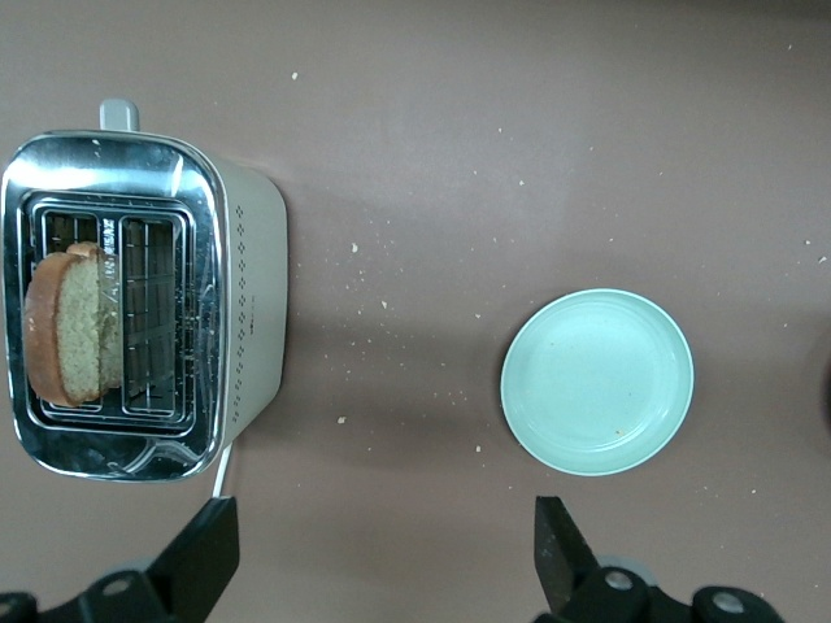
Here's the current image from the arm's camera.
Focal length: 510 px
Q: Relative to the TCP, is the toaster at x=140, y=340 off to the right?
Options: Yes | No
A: No
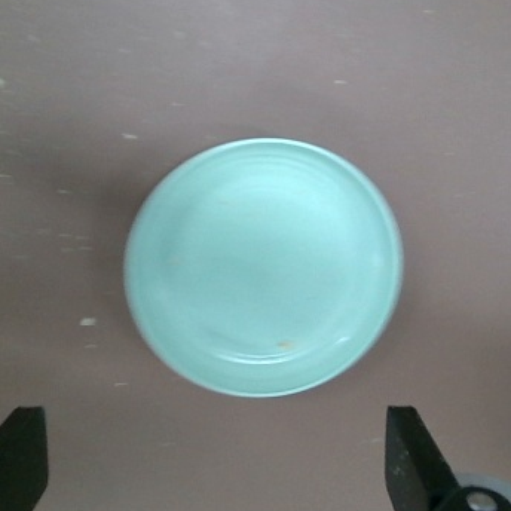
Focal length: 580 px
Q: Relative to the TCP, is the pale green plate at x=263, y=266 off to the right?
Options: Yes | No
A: Yes
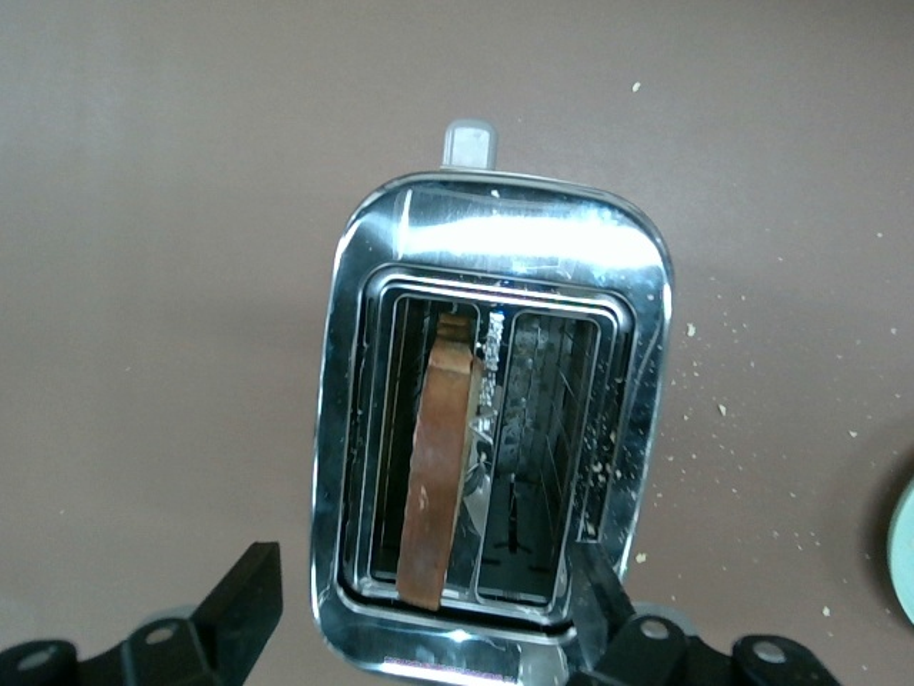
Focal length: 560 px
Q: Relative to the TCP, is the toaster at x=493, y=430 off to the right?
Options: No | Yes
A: Yes
